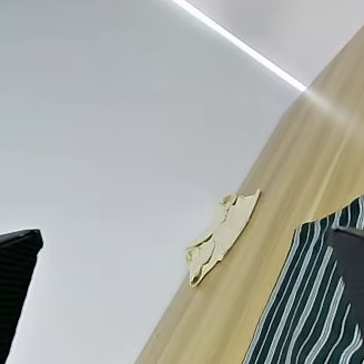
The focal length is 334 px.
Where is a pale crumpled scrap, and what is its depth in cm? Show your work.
Pixel: (220, 236)
Endpoints: (188, 278), (246, 195)
Apparent size = √((246 - 188)² + (278 - 195)²) = 101 px
Physical size ≈ 21.5 cm
Distance from the camera = focal length · physical size / apparent size = 334 · 21.5 / 101 = 71.1 cm
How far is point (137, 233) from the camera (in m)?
0.744
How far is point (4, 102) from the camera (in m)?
0.728
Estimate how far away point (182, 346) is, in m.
0.518
